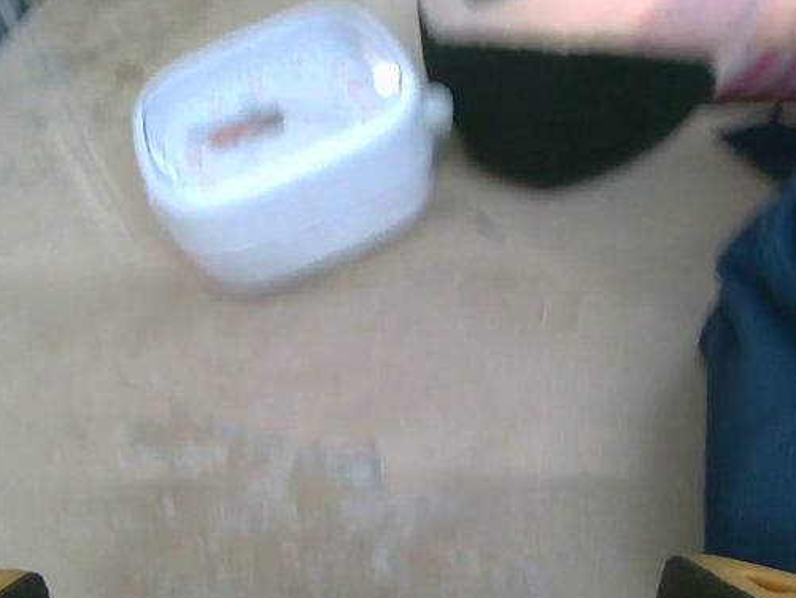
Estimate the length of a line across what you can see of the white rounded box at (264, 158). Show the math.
Actual size ~ 8.7 cm
Edge pixels: (155, 211), (424, 83)
Apparent size = sqrt((424 - 155)**2 + (211 - 83)**2) = 298 px
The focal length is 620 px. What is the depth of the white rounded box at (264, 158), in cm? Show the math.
Depth = focal length * actual size / apparent size = 620 * 8.7 / 298 = 18.1 cm
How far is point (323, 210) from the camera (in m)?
0.182
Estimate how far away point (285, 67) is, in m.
0.204
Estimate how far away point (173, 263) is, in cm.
22.2
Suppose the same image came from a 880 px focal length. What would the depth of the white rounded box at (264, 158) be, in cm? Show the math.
Depth = focal length * actual size / apparent size = 880 * 8.7 / 298 = 25.7 cm
